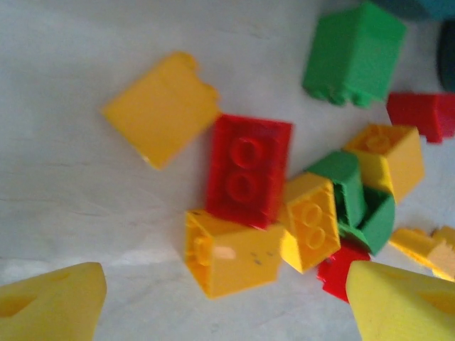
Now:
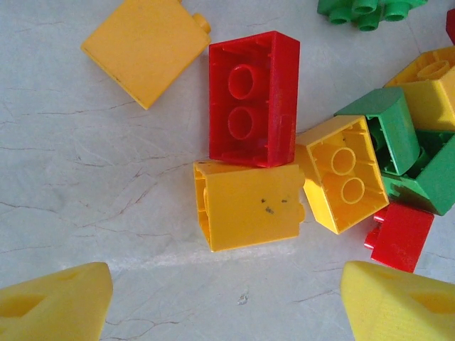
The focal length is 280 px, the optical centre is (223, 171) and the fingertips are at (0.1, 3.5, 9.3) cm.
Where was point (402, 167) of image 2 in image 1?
[354, 222]
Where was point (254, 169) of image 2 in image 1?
[251, 230]
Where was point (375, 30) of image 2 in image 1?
[341, 106]
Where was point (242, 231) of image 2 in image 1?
[236, 281]
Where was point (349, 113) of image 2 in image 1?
[317, 173]
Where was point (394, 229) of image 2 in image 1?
[341, 266]
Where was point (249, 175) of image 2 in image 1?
[247, 235]
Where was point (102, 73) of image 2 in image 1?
[114, 131]
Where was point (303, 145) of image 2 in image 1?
[285, 204]
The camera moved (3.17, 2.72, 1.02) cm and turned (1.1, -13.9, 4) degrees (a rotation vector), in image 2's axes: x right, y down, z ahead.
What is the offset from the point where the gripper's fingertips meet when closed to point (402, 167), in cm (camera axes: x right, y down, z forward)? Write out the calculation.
In image 1: (354, 222)
Lens distortion: small
With the camera's turn undone = (354, 222) rotated by (-1.1, 13.9, -4) degrees = (455, 223)
Shift in y = 223 - 167 = 56 px
Pixels from centre = 223 - 171 = 52 px
Depth = (focal length * move down - pixels from centre * move ahead) / shift = (280 * 2.72 - 52 * 1.02) / 56 = (761.6 - 53.04) / 56 = 708.56 / 56 = 12.7 cm
Right of the camera = (x - centre x) * depth / focal length = (402 - 223) * 12.7 / 280 = 8.1 cm
Down from the camera = (y - centre y) * depth / focal length = (167 - 171) * 12.7 / 280 = -0.2 cm
Offset = (right, down, depth) - fingertips = (8.1, -0.2, 12.7) - (0.1, 3.5, 9.3) = (8.0, -3.7, 3.4) cm
Between the fingers? no
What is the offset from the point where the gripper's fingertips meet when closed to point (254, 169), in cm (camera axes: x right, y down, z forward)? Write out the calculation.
In image 1: (251, 230)
Lens distortion: small
With the camera's turn undone = (251, 230) rotated by (-1.1, 13.9, -4) degrees = (328, 235)
Shift in x = 328 - 254 = 74 px
Pixels from centre = 328 - 223 = 105 px
Depth = (focal length * move right - pixels from centre * move ahead) / shift = (280 * 3.17 - 105 * 1.02) / 74 = (887.6 - 107.1) / 74 = 780.5 / 74 = 10.5 cm
Right of the camera = (x - centre x) * depth / focal length = (254 - 223) * 10.5 / 280 = 1.2 cm
Down from the camera = (y - centre y) * depth / focal length = (169 - 171) * 10.5 / 280 = -0.1 cm
Offset = (right, down, depth) - fingertips = (1.2, -0.1, 10.5) - (0.1, 3.5, 9.3) = (1.1, -3.6, 1.2) cm
Between the fingers? no
